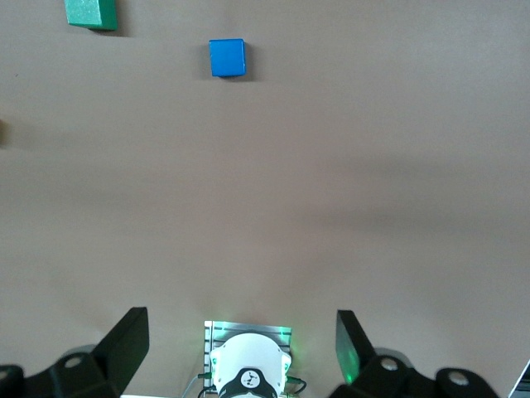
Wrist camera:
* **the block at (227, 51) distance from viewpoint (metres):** 0.469
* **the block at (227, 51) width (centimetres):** 5.0
